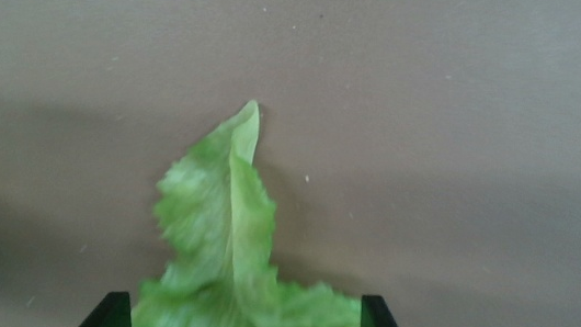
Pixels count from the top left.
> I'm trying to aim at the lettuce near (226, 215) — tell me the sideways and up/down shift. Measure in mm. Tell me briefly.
12 mm to the left and 28 mm up to line up with the lettuce near (226, 215).
